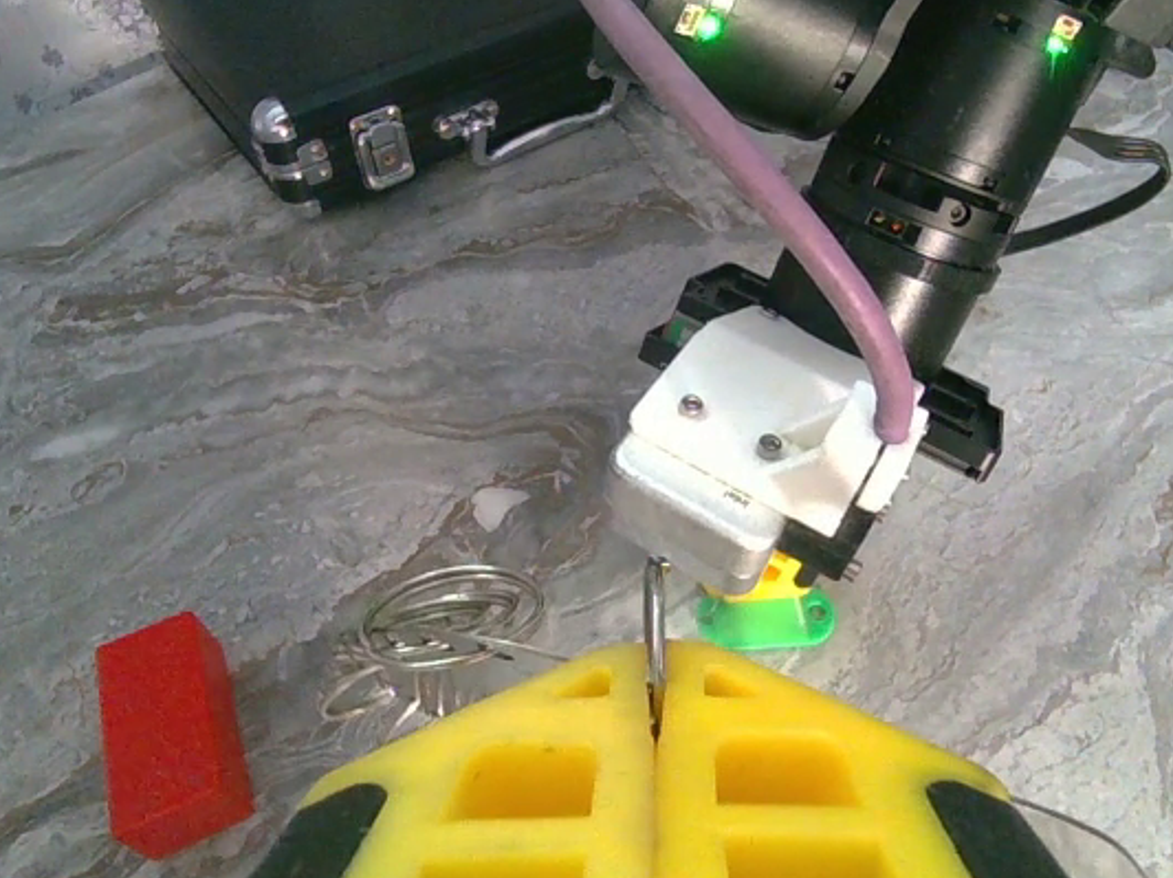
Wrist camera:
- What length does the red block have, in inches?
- ~2.5in.
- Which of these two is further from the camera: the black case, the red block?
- The black case.
